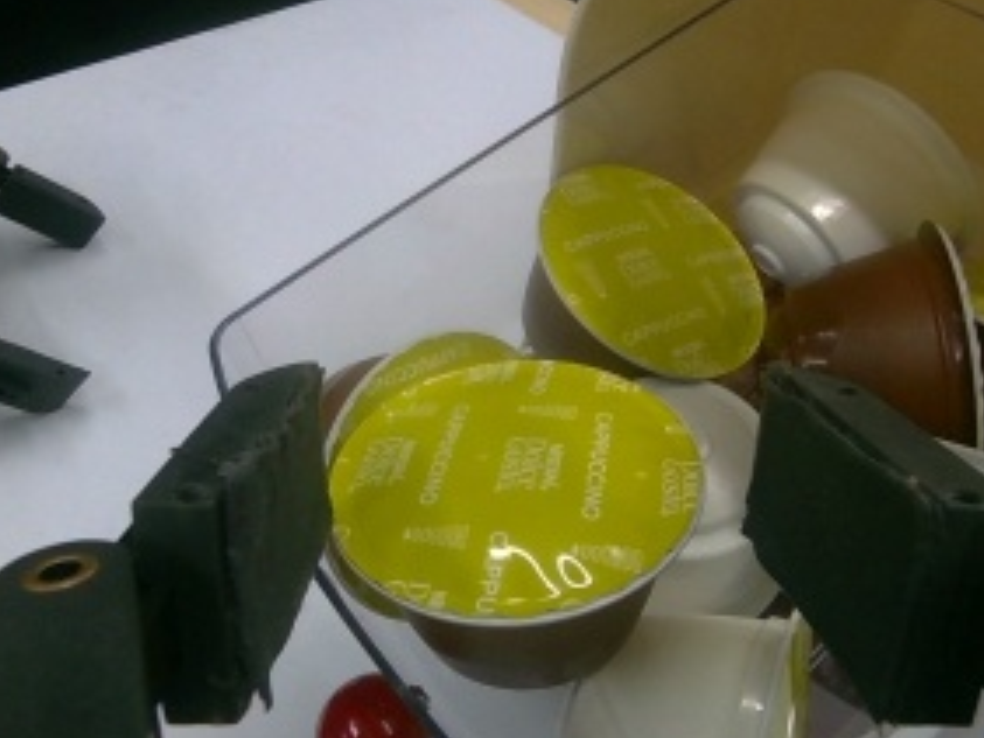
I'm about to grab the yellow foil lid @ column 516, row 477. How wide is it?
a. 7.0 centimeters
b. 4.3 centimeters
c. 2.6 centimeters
b
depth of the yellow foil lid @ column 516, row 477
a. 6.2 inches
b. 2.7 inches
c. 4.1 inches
c
